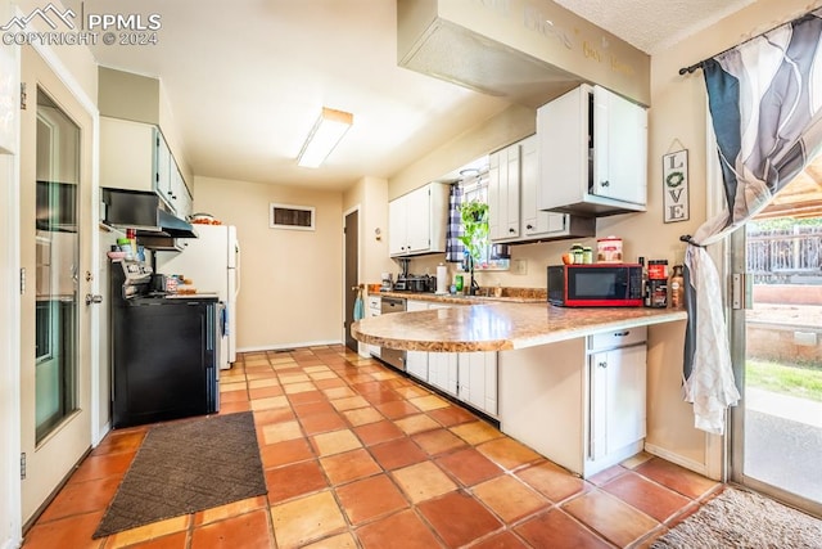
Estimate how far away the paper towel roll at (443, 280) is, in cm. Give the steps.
Opposite edges: (442, 263), (442, 294)
True size ~ 36.2 cm
Size in pixels = 294 - 263 = 31 px
Focal length ~ 340 px
Depth = focal length * true size / size in pixels = 340 * 36.2 / 31 = 397.0 cm
